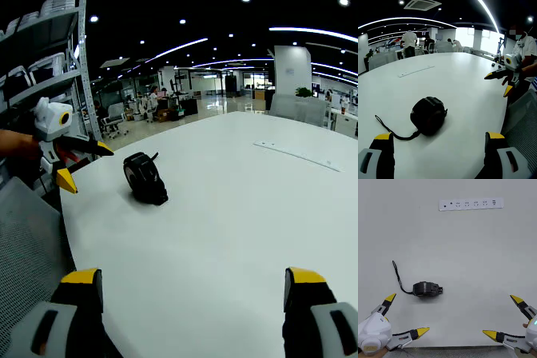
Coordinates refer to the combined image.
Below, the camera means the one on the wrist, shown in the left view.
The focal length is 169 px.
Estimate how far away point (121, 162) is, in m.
0.513
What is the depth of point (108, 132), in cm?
405.0
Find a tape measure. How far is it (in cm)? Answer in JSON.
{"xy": [144, 178], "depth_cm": 29.9}
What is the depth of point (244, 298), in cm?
15.7
